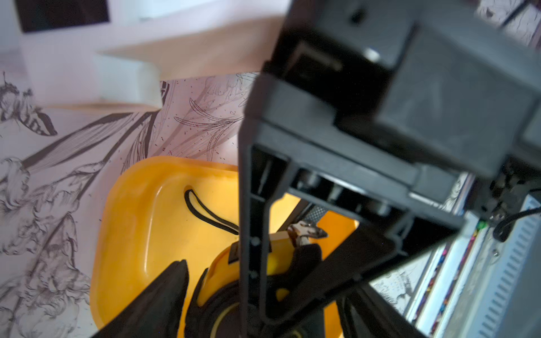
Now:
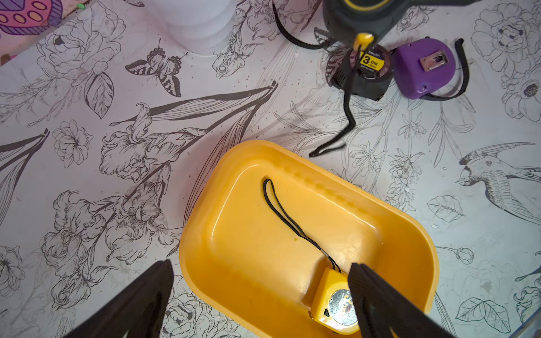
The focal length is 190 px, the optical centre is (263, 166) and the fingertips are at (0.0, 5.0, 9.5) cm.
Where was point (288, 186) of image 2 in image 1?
[212, 189]
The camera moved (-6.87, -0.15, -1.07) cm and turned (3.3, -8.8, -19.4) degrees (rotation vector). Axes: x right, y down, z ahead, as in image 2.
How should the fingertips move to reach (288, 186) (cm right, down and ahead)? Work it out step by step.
Match in image 1: (212, 189)
Lens distortion: small
Without the rotation = (212, 189) rotated by (-3.3, 8.8, 19.4) degrees = (235, 186)
Shift in x = 235 - 288 = -53 px
Pixels from centre = 235 - 263 = -28 px
Depth = (focal length * move right - pixels from centre * move ahead) / shift = (190 * (-6.87) - (-28) * (-1.07)) / (-53) = (-1305.3 - 29.96) / (-53) = -1335.26 / (-53) = 25.2 cm
Right of the camera: about 3.3 cm
Down from the camera: about 2.5 cm
From the fingertips = (right, down, depth) - fingertips = (3.3, 2.5, 25.2) - (0.0, 5.0, 9.5) = (3.3, -2.5, 15.7) cm
If I closed now, would that point be between the fingertips? no
